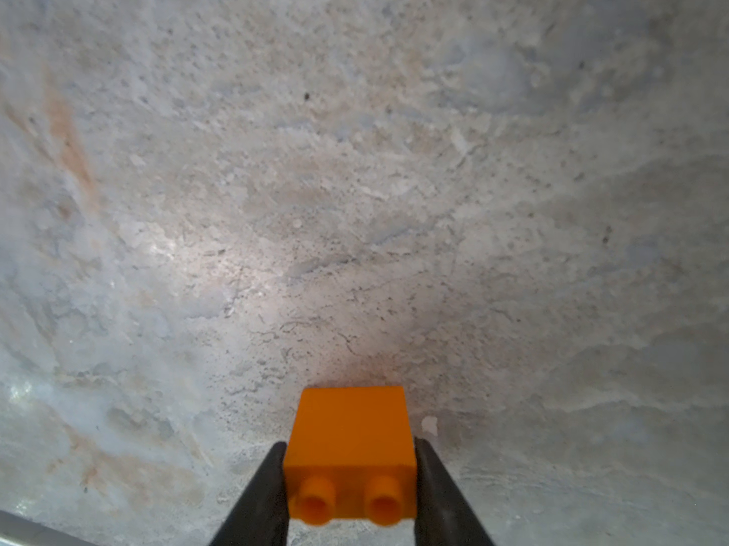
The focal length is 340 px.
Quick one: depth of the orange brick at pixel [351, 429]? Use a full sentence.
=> From where the picture was taken, the orange brick at pixel [351, 429] is about 8.9 cm away.
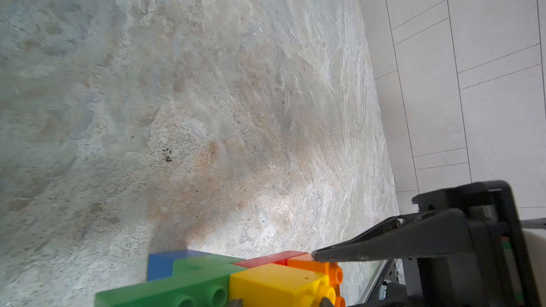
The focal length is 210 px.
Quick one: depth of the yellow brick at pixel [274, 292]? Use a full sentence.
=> From where the picture was taken, the yellow brick at pixel [274, 292] is about 8.0 cm away.
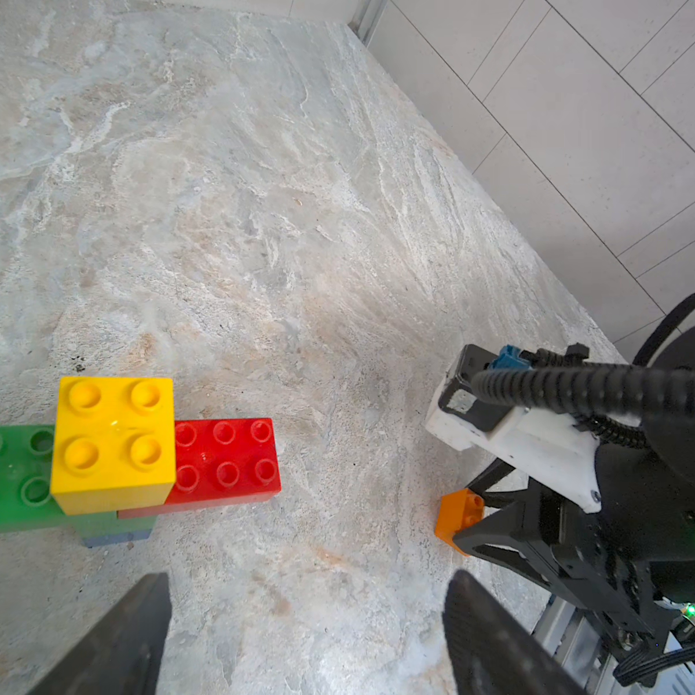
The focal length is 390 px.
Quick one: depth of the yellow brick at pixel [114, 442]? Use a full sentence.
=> From where the picture was taken, the yellow brick at pixel [114, 442] is about 10.9 cm away.
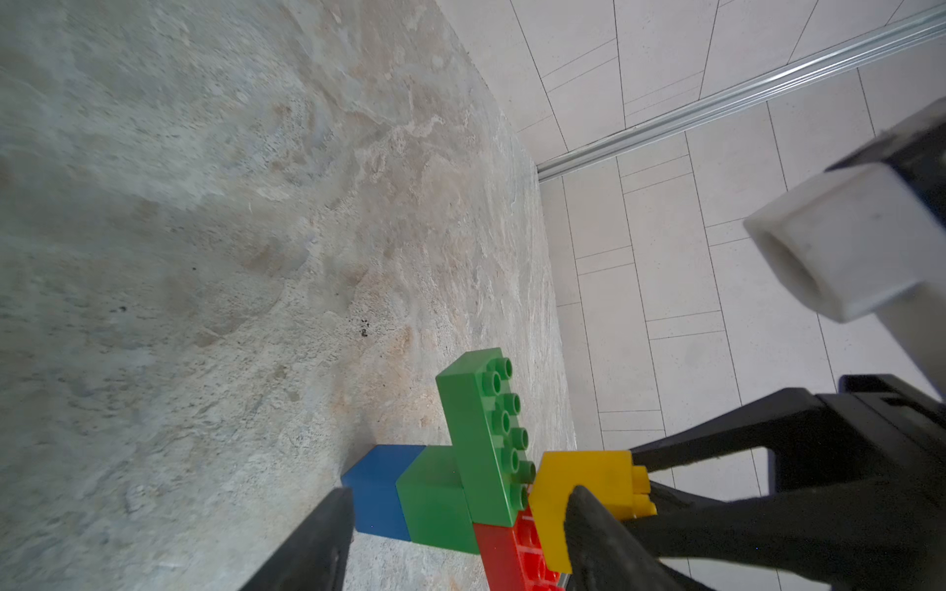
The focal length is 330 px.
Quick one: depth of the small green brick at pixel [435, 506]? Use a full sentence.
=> From where the picture was taken, the small green brick at pixel [435, 506] is about 14.6 cm away.
